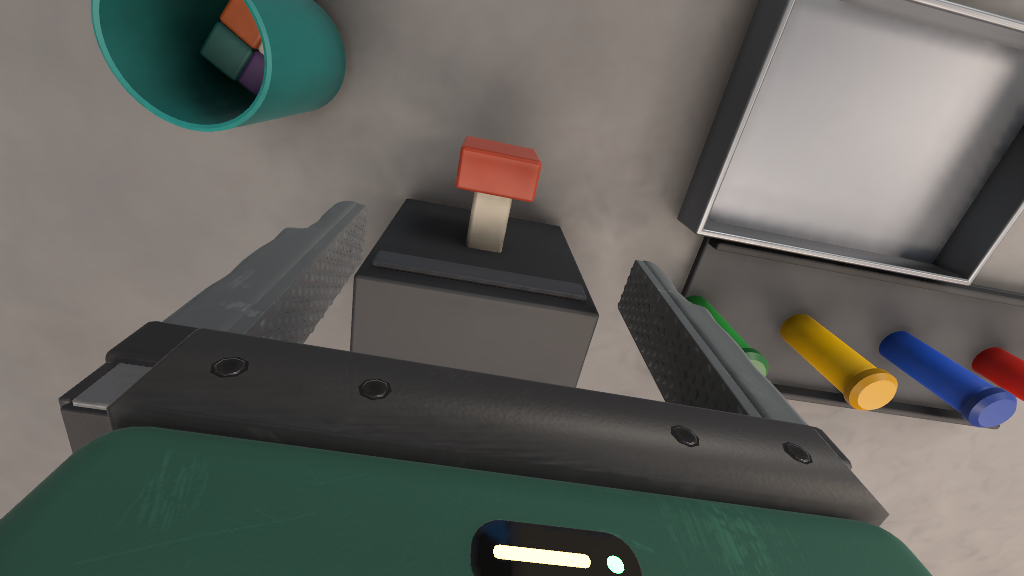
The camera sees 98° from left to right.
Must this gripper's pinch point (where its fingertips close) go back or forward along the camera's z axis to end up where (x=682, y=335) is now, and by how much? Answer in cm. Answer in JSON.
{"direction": "back", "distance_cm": 4.8}

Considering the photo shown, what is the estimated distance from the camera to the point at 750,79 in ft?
0.838

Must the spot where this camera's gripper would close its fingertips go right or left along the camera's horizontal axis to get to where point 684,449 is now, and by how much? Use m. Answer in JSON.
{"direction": "right", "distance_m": 0.032}

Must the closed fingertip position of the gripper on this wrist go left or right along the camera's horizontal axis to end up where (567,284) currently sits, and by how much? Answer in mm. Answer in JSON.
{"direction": "right", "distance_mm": 32}

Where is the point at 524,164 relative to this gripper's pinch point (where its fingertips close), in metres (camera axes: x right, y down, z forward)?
(0.011, -0.048, 0.030)

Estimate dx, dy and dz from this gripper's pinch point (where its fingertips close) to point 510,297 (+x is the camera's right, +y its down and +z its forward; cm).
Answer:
(0.4, 1.6, 1.3)

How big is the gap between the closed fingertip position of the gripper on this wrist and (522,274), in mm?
34

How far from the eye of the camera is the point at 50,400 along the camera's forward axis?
36.6cm

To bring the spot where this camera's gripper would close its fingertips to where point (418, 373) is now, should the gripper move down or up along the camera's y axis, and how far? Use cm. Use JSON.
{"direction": "down", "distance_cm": 2.6}

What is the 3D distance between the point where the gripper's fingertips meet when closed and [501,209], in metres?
0.057

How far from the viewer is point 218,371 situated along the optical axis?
2.47 inches

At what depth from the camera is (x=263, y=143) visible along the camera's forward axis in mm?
286

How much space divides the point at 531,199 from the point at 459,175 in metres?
0.037

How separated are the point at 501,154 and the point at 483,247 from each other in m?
0.053

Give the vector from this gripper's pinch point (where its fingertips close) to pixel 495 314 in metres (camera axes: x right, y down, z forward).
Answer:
(-0.002, 0.024, 0.014)

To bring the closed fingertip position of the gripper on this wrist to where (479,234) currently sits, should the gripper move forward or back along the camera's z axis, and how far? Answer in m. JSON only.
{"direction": "forward", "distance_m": 0.055}

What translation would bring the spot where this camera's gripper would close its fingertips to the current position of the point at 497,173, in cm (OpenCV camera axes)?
(-0.2, -4.4, 3.1)

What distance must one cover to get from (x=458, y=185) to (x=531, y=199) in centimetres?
3.7

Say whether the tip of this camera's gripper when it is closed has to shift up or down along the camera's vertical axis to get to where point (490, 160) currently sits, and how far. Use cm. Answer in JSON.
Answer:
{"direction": "up", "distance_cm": 4.9}

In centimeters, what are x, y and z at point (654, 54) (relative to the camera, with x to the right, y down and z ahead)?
(8.7, -14.3, 27.3)
